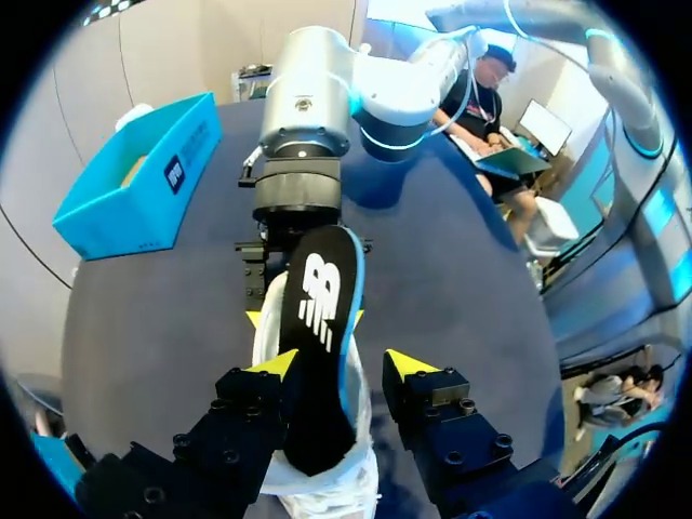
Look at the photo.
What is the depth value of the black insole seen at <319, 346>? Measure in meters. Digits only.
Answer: 0.109
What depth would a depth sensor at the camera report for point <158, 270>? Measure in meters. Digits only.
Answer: 0.272
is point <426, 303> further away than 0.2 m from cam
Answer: yes
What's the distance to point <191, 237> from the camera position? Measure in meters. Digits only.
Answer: 0.309
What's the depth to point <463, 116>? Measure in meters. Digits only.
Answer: 0.916
